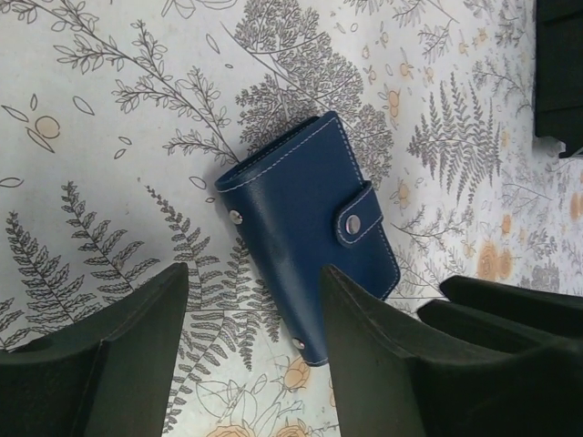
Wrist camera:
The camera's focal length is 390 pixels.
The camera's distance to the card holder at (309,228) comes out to 17.9 centimeters.
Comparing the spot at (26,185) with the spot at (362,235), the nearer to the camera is the spot at (26,185).
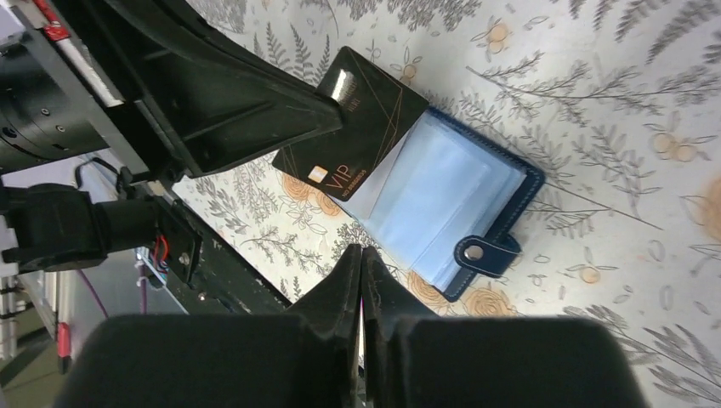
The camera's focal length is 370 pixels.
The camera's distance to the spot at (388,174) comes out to 26.7 centimeters.
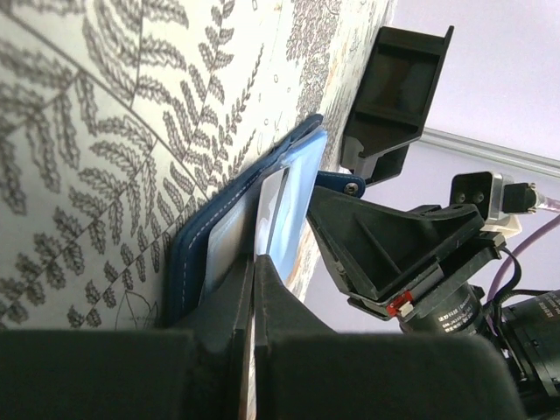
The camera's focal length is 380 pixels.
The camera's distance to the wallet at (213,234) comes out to 10.9 centimeters.
